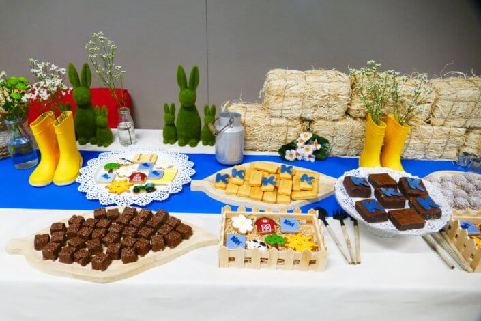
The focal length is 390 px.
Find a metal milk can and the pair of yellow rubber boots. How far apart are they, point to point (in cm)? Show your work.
Metal milk can: pixel (228, 138), depth ≈ 126.1 cm
Pair of yellow rubber boots: pixel (55, 150), depth ≈ 123.3 cm
Offset in the image plane ≈ 54.8 cm
Depth offset = 126.1 − 123.3 = 2.8 cm
Distance = √(offset in the image plane² + depth offset²) = √(54.8² + 2.8²) = 54.9 cm
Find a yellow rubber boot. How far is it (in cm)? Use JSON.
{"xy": [45, 149], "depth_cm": 119.1}
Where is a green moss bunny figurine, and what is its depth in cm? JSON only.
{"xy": [188, 108], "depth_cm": 140.3}
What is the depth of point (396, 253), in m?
0.97
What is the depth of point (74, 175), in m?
1.21
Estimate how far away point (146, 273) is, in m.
0.91
